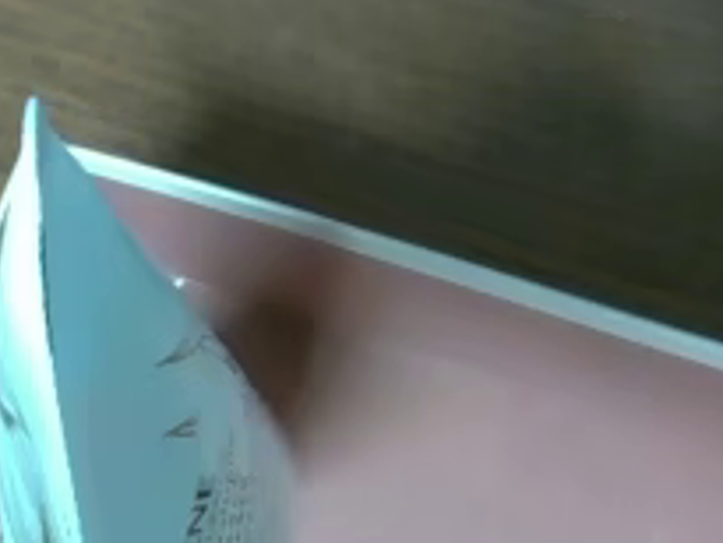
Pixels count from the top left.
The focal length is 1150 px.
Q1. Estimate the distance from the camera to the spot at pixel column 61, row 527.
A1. The depth is 3.5 inches.

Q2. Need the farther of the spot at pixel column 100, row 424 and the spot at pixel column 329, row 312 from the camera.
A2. Farther: the spot at pixel column 329, row 312

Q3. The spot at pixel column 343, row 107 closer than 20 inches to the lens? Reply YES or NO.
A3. YES

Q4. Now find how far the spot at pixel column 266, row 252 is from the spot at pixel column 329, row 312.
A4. That's roughly 2.0 inches.

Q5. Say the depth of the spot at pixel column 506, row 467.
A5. Looks like 12.3 inches.

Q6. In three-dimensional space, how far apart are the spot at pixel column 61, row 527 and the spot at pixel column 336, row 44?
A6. My estimate is 10.3 inches.

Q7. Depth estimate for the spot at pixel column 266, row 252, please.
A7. It's about 10.2 inches away.

